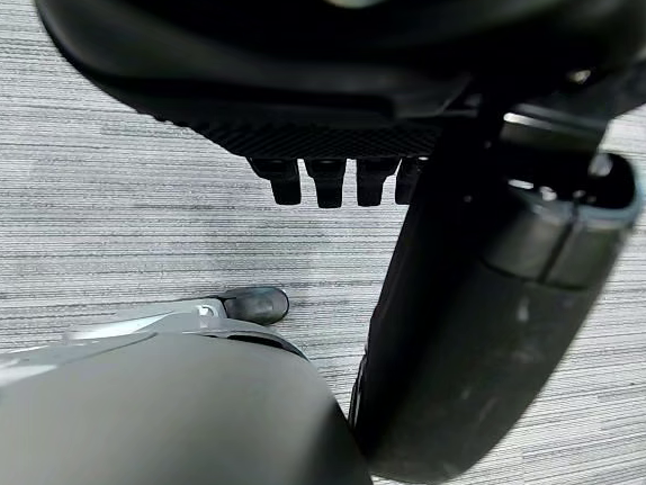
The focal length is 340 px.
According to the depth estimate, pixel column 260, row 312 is 56.4 cm from the camera.
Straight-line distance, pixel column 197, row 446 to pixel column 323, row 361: 54.4 cm.
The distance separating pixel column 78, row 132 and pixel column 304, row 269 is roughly 41.4 cm.
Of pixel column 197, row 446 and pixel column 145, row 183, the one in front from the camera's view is pixel column 197, row 446.
